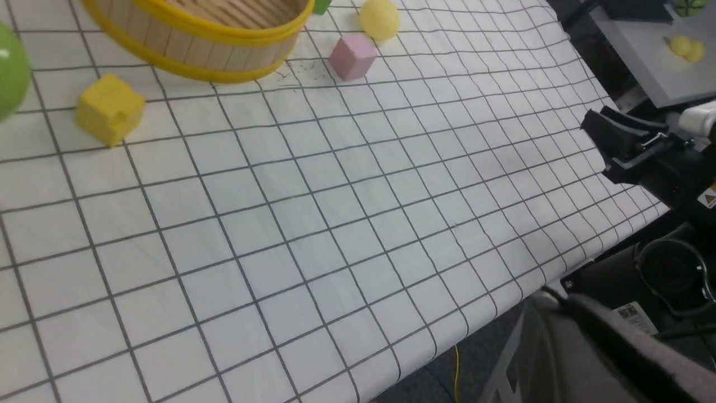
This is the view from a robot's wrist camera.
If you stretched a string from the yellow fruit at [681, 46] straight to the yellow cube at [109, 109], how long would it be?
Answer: About 1.362 m
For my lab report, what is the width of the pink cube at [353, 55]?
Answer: About 0.047 m
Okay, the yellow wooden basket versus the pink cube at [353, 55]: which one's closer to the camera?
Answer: The yellow wooden basket
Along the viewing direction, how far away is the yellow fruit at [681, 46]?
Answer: About 1.264 m
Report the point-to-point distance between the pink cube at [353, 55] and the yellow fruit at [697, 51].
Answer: About 1.169 m
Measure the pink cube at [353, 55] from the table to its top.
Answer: About 0.044 m
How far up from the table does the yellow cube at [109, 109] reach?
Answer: About 0.036 m
